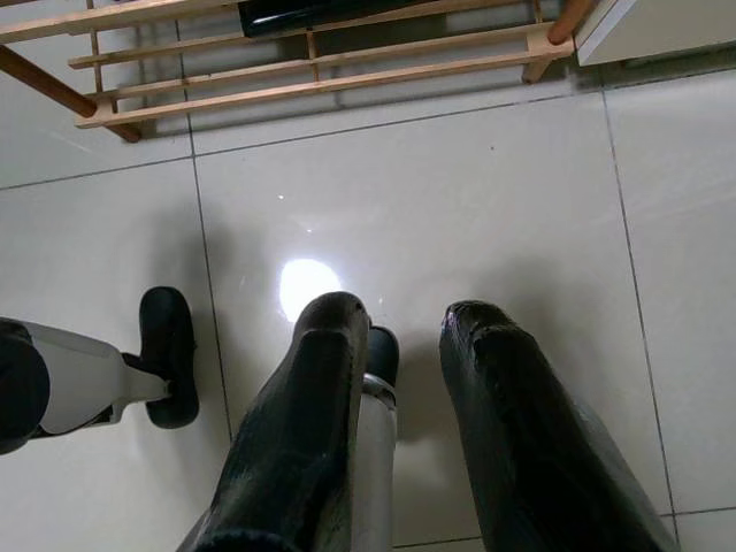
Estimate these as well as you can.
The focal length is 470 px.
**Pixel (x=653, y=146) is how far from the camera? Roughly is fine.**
0.63 meters.

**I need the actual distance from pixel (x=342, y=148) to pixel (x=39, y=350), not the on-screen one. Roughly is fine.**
0.44 meters.

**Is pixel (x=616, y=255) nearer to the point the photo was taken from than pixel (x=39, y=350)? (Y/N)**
N.

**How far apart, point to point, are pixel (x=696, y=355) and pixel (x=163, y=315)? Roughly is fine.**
0.72 meters.

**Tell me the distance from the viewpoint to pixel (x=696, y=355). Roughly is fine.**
0.62 meters.

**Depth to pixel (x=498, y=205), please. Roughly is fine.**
0.64 meters.

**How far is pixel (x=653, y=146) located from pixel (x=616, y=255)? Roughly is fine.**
0.16 meters.

